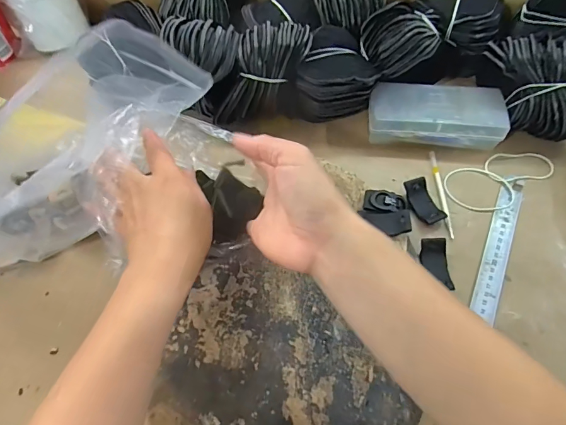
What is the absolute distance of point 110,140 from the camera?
314 mm

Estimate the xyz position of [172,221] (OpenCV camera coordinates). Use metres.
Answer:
(-0.084, 0.007, 0.293)

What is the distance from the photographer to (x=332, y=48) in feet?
1.528

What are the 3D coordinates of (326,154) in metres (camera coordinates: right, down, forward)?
(0.056, -0.074, 0.494)

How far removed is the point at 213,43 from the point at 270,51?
0.221ft

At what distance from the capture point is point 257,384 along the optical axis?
13.92 inches

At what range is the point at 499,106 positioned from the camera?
0.457 metres

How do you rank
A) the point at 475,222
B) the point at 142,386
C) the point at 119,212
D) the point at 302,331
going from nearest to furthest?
the point at 142,386 < the point at 119,212 < the point at 302,331 < the point at 475,222

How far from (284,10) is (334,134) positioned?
0.187 metres

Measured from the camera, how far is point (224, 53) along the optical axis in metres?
0.444

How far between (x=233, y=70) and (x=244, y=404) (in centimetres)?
35.0

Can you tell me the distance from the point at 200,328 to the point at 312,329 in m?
0.110

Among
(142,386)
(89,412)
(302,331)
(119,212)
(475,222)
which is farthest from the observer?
(475,222)

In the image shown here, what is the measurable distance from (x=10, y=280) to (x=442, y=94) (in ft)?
1.773

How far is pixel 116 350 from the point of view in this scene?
25.6 cm

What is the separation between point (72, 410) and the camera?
0.240 m

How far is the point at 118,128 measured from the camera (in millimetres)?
313

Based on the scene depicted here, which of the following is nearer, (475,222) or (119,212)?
(119,212)

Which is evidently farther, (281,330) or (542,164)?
(542,164)

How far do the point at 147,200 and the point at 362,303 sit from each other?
0.181 m

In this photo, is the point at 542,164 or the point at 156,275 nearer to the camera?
the point at 156,275

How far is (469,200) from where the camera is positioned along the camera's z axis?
45.0cm

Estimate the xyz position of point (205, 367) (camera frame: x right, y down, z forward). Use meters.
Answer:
(-0.073, 0.146, 0.362)
